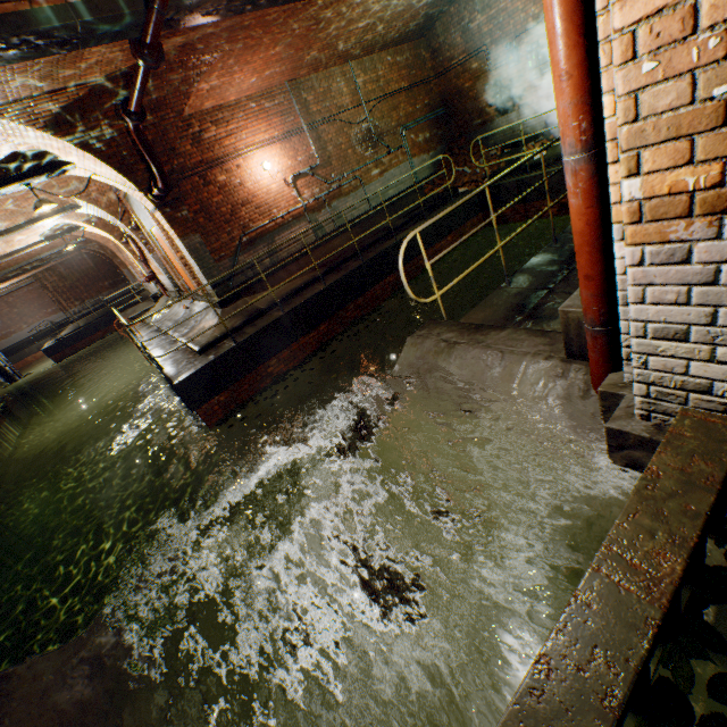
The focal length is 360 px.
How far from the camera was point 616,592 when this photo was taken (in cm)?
130

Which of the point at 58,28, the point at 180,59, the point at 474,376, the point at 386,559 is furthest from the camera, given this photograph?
the point at 180,59

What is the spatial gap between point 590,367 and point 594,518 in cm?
97

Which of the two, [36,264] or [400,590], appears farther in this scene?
[36,264]

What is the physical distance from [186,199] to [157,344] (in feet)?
14.6

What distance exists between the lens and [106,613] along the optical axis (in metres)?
10.0

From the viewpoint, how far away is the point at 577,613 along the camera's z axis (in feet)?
4.25

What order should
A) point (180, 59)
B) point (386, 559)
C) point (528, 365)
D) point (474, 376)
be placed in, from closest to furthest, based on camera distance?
point (386, 559) → point (528, 365) → point (474, 376) → point (180, 59)

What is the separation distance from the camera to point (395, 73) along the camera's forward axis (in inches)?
449

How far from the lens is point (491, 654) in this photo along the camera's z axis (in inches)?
74.7

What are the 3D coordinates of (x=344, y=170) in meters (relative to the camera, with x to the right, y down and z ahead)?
(-0.56, -5.80, 10.95)

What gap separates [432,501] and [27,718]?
287 centimetres

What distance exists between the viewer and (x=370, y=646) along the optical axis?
7.05 ft

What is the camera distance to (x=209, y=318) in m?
9.64

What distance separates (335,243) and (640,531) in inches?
411

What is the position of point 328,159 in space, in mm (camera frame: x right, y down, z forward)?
(-1009, -5938, 10586)

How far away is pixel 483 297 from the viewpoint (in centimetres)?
1227

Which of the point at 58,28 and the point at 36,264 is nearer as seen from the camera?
the point at 58,28

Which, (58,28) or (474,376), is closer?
(474,376)

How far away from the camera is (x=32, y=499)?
17656mm

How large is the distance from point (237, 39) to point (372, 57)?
18.9 feet

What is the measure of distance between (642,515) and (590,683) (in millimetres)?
660

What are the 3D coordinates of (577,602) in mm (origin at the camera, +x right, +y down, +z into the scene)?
(778, 869, 1320)
